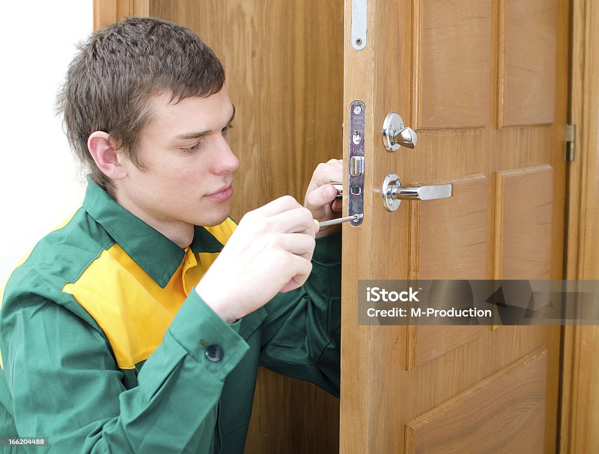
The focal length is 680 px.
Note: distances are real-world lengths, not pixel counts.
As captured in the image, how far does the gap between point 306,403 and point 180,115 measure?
1.04 metres

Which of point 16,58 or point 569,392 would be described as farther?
point 569,392

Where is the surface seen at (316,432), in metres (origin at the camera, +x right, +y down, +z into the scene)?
(0.05, 0.56, 1.86)

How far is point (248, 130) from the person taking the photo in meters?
1.65

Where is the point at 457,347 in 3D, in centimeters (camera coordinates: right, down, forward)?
(29, 22, 124)

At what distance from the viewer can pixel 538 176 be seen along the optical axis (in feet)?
4.99

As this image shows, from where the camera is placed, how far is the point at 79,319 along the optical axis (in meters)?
0.96

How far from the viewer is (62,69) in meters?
1.28

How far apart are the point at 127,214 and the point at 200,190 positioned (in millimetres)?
126

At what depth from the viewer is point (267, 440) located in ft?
5.79

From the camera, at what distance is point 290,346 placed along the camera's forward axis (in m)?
1.34

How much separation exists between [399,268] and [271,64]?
787 mm

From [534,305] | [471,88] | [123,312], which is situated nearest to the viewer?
[123,312]

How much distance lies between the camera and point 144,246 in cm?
110

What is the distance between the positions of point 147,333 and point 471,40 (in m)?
0.75

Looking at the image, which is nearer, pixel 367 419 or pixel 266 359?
pixel 367 419

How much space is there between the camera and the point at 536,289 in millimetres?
1541

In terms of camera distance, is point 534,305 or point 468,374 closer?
point 468,374

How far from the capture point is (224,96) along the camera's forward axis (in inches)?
43.9

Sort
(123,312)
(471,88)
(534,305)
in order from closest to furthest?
1. (123,312)
2. (471,88)
3. (534,305)

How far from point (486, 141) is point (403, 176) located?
12.7 inches

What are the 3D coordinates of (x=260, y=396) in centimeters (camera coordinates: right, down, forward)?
(-10, 43, 175)

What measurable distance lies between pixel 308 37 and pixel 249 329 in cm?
83
